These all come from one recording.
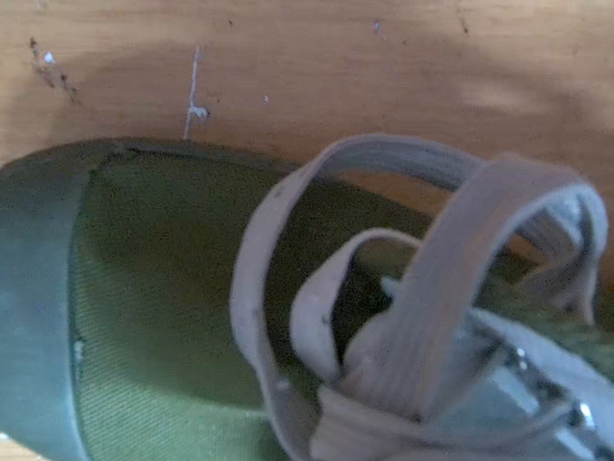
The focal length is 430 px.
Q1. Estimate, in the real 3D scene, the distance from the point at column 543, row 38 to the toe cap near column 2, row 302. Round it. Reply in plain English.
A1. Taking depth into account, the point at column 543, row 38 and the toe cap near column 2, row 302 are 16 cm apart.

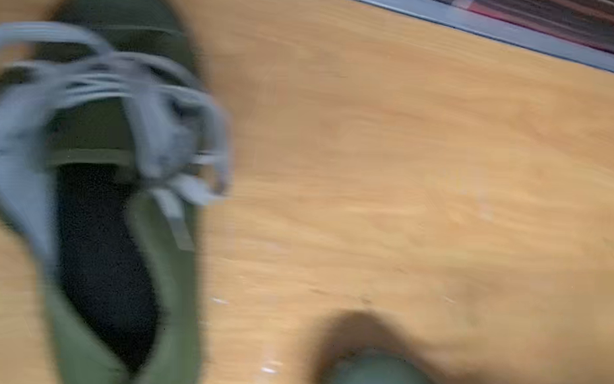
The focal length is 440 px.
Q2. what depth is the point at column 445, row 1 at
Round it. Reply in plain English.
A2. Along the camera's viewing axis, the point at column 445, row 1 is 42 cm out.

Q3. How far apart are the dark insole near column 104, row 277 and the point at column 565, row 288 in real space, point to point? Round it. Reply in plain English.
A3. The point at column 565, row 288 lies at a distance from the dark insole near column 104, row 277 of about 36 cm.

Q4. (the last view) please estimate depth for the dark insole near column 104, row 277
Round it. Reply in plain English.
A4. The camera is separated from the dark insole near column 104, row 277 by 23 cm.

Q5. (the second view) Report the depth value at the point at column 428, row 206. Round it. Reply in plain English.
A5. The point at column 428, row 206 lies at roughly 36 cm from the camera.

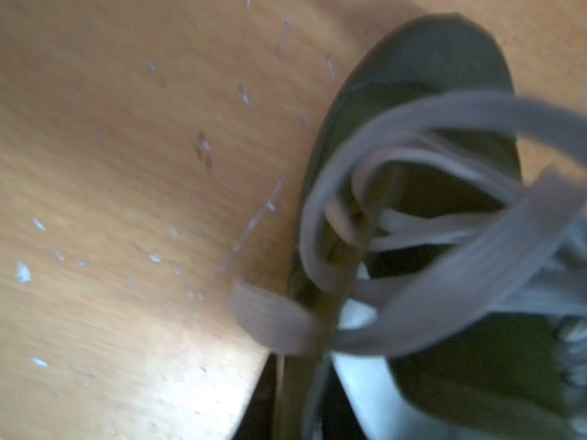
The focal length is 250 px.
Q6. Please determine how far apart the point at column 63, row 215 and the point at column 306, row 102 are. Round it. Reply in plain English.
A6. Measured point to point, the point at column 63, row 215 and the point at column 306, row 102 are 12 cm apart.

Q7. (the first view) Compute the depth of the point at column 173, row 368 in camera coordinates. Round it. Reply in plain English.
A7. From the lens, the point at column 173, row 368 is about 11 cm away.

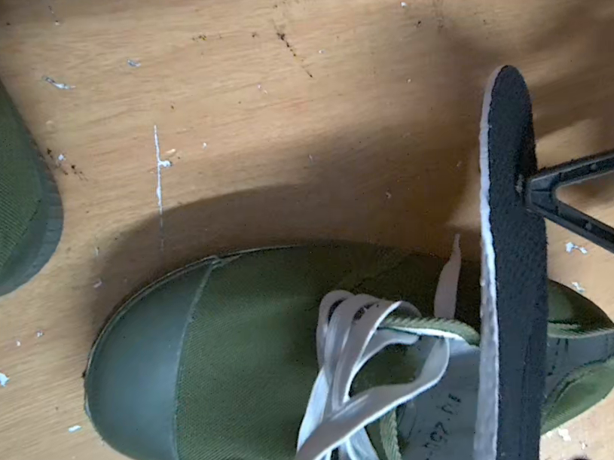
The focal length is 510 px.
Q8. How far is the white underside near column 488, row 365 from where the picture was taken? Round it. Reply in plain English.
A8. The white underside near column 488, row 365 sits 18 cm from the camera.

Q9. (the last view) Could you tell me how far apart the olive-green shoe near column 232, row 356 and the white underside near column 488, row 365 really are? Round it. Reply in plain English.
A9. distance from the olive-green shoe near column 232, row 356 to the white underside near column 488, row 365 is roughly 11 cm

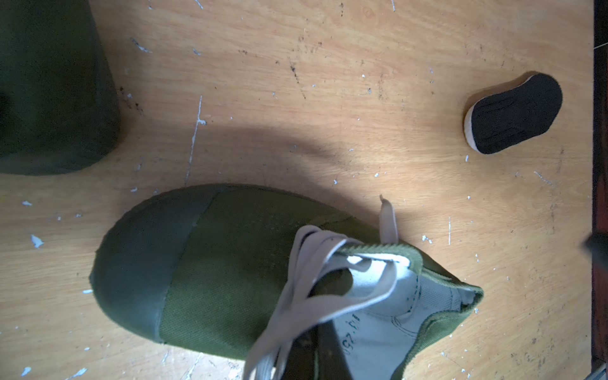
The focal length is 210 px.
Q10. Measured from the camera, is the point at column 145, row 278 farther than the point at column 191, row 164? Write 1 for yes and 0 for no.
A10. 0

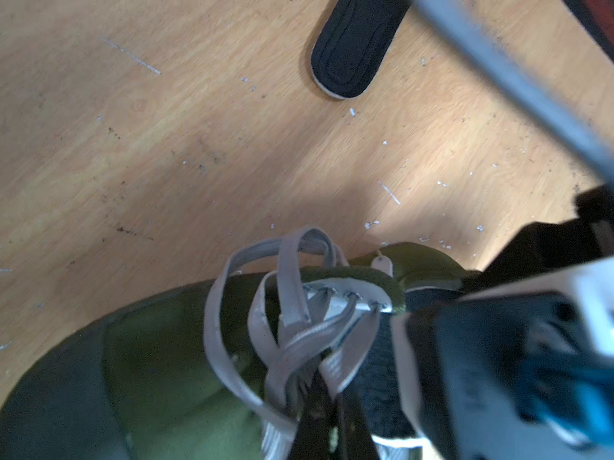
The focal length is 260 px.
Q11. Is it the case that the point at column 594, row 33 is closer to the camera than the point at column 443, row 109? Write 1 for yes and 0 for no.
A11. 0

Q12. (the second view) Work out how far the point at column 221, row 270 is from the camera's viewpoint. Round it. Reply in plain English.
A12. The point at column 221, row 270 sits 30 cm from the camera.

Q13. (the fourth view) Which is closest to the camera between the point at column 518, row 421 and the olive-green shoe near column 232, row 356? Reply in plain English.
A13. Depth-wise, of the point at column 518, row 421 and the olive-green shoe near column 232, row 356, the nearer is the point at column 518, row 421.

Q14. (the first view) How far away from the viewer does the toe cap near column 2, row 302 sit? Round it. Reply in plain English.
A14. The toe cap near column 2, row 302 lies at roughly 12 cm from the camera.

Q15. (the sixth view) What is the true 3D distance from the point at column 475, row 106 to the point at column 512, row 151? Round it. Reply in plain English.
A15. As the crow flies, the point at column 475, row 106 to the point at column 512, row 151 is 7 cm.

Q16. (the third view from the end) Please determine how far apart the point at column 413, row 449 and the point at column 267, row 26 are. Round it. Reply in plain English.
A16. The distance of the point at column 413, row 449 from the point at column 267, row 26 is about 21 cm.

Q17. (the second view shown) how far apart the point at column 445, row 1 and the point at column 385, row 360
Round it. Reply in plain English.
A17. Measured point to point, the point at column 445, row 1 and the point at column 385, row 360 are 31 cm apart.

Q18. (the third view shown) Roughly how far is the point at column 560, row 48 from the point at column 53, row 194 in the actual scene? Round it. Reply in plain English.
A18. Going straight from the point at column 560, row 48 to the point at column 53, row 194 covers 30 cm.

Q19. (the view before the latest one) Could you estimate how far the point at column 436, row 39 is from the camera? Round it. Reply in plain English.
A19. The camera is separated from the point at column 436, row 39 by 24 cm.

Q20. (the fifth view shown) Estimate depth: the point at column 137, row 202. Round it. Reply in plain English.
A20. Looking through the camera, the point at column 137, row 202 is about 14 cm away.

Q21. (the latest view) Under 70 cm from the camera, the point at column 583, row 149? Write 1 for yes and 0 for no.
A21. 1

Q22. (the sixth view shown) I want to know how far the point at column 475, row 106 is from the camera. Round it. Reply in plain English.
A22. The depth at the point at column 475, row 106 is 29 cm.

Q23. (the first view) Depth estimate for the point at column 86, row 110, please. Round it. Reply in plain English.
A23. The distance from the camera to the point at column 86, row 110 is 13 cm.

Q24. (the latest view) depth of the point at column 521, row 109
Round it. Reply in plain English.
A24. The camera is separated from the point at column 521, row 109 by 31 cm.

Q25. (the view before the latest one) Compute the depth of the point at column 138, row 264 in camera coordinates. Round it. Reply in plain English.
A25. The point at column 138, row 264 appears at a camera distance of 12 cm.

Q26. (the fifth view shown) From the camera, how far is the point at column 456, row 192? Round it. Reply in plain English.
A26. As far as I can tell, the point at column 456, row 192 is 26 cm from the camera.

